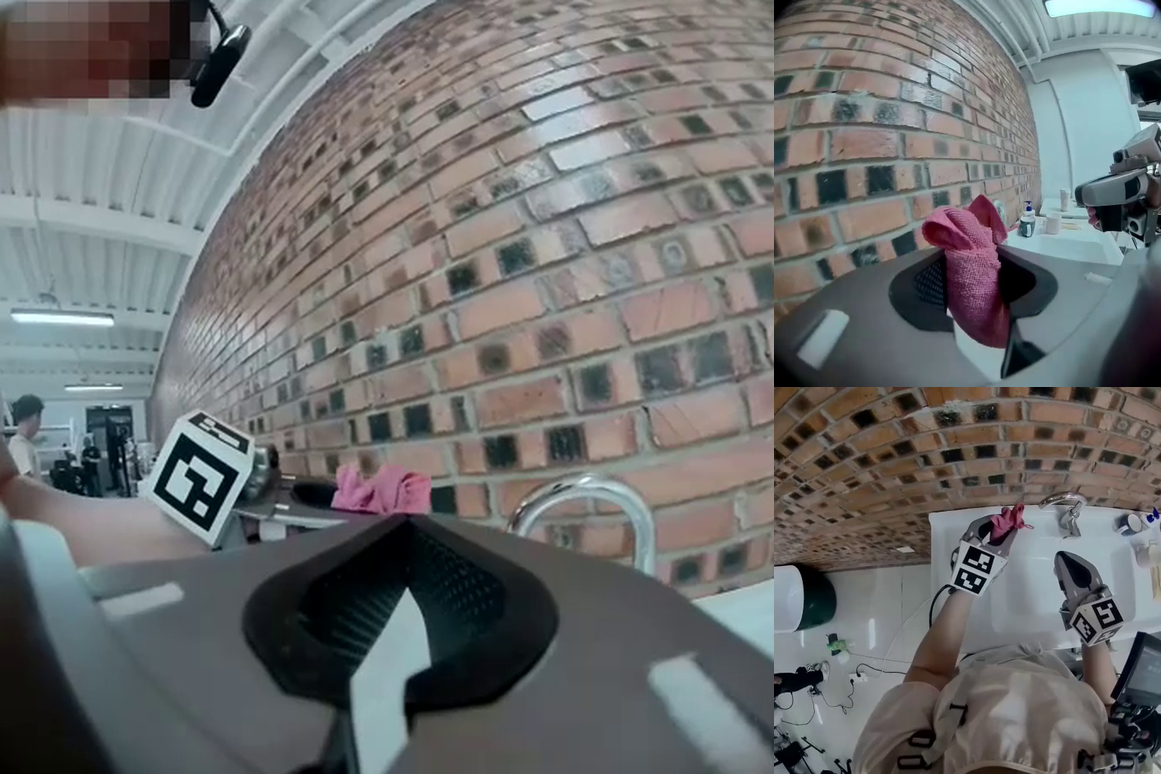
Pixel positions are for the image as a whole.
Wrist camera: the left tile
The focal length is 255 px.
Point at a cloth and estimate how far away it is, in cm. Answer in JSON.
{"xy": [381, 489], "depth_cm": 20.5}
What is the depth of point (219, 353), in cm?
93.7
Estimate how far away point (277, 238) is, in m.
0.658
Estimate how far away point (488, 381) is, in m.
0.322
